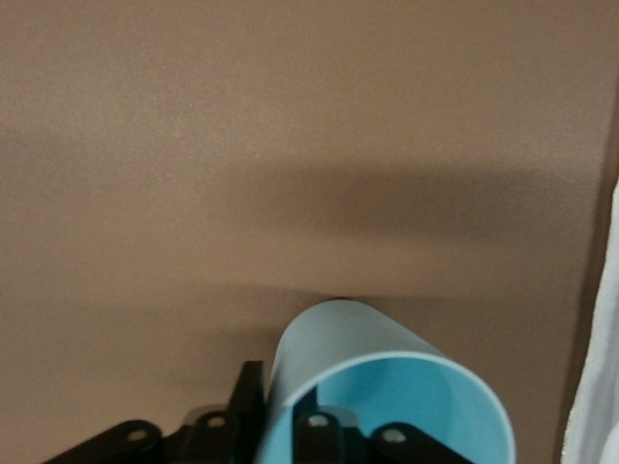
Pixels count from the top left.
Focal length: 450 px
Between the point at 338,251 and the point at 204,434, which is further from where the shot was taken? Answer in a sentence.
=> The farther one is the point at 338,251.
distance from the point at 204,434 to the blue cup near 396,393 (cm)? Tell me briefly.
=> Approximately 10.9cm.
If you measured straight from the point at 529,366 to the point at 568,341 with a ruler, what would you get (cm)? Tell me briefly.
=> Just about 2.1cm.
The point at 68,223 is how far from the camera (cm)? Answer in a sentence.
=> It's roughly 20.1cm from the lens.
